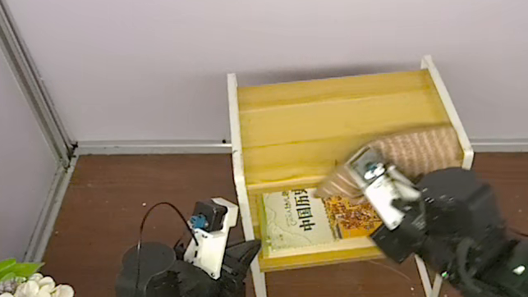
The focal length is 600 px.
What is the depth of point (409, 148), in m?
0.711
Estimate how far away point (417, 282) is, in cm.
102.7
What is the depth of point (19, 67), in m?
1.083
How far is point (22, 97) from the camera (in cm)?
113.2
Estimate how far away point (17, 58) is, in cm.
106.8
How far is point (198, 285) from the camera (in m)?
0.708
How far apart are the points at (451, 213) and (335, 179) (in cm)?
19.7
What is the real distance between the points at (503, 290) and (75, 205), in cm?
90.1
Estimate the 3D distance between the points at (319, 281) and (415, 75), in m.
0.386
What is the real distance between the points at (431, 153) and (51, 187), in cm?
87.5
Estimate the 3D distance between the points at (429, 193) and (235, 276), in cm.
27.2
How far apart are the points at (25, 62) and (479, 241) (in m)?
0.904
